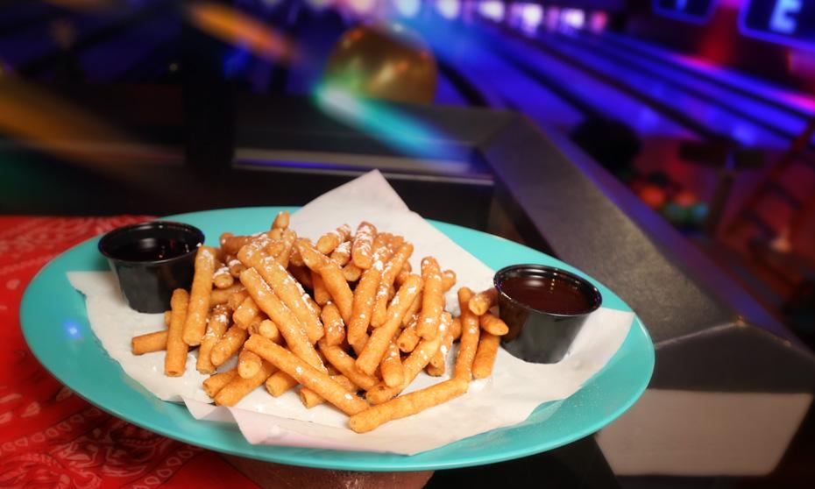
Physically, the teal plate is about 29.2 cm in length.
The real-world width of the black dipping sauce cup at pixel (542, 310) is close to 5.1 cm.
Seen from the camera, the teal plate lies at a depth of 40.6 cm.
